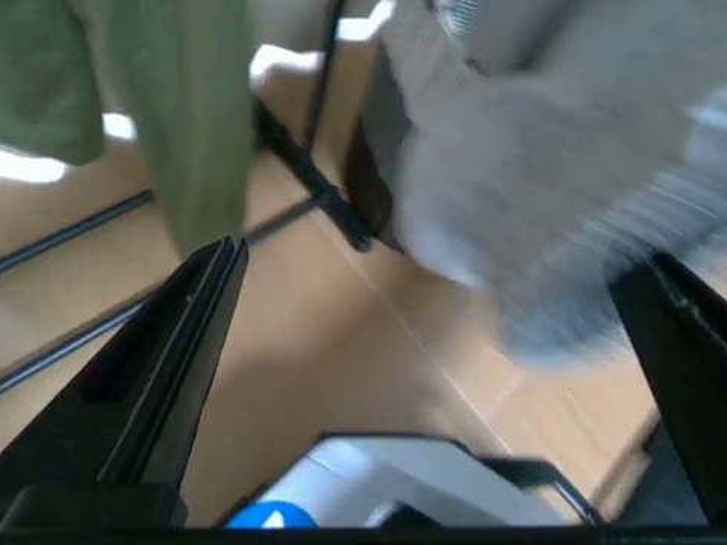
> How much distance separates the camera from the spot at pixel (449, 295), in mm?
That's 918 mm.
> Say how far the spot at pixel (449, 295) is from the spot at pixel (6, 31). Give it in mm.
About 735 mm, straight-line.
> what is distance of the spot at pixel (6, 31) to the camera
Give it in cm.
32 cm from the camera.
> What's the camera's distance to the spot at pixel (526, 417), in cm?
Roughly 87 cm from the viewpoint.
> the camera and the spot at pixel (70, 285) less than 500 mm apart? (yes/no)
no
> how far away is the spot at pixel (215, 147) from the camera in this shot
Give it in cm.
It's 35 cm away.
